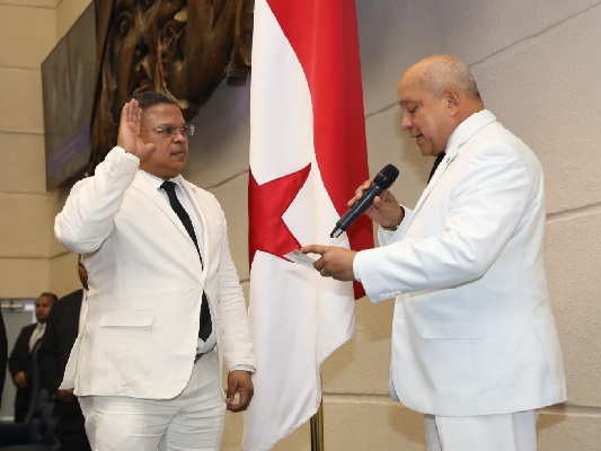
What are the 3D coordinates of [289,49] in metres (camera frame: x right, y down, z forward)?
(-0.04, -0.63, 3.52)

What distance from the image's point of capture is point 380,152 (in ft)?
14.7

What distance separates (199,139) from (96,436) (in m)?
3.69

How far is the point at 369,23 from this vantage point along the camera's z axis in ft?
15.0

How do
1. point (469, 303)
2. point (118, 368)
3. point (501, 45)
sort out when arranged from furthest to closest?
point (501, 45), point (118, 368), point (469, 303)

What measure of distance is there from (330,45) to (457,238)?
1.31m

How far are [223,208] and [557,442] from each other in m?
3.23

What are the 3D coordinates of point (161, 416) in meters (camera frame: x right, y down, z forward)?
(-0.43, 0.59, 3.07)

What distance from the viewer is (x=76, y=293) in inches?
235

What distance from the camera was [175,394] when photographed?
301cm

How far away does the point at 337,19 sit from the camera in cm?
353

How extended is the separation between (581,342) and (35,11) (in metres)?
8.91

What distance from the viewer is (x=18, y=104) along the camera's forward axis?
10552 millimetres

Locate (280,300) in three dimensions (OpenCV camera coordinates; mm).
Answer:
(-70, 259, 3428)

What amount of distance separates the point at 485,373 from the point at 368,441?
2.13 meters

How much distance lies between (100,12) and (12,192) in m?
3.16

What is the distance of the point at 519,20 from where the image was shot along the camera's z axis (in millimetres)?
3524

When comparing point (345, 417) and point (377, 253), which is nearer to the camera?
point (377, 253)

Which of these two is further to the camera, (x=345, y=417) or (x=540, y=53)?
(x=345, y=417)

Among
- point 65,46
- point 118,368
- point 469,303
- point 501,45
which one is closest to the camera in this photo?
point 469,303

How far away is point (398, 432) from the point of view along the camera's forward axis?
4210mm

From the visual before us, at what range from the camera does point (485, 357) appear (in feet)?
8.03

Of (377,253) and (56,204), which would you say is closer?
(377,253)
